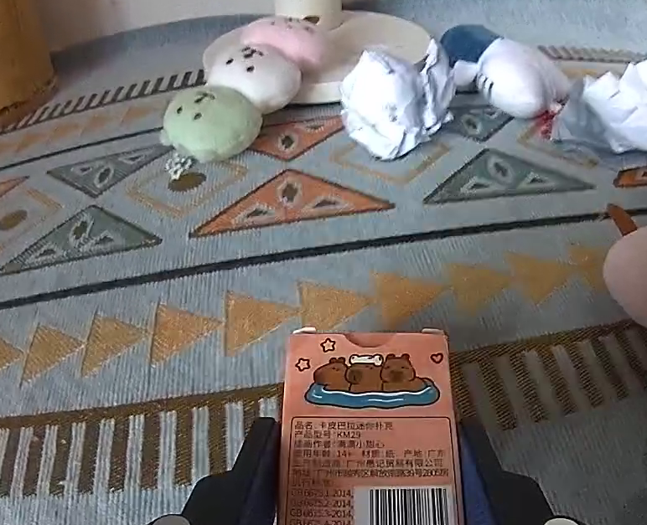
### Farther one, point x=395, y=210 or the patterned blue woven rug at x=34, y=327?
I'd go with point x=395, y=210.

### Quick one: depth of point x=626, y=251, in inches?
Approximately 5.7in.

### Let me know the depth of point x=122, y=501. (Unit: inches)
Around 5.1in.

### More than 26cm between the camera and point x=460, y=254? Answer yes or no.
No.

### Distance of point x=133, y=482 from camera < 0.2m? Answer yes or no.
Yes.

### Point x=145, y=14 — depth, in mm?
394mm or so.

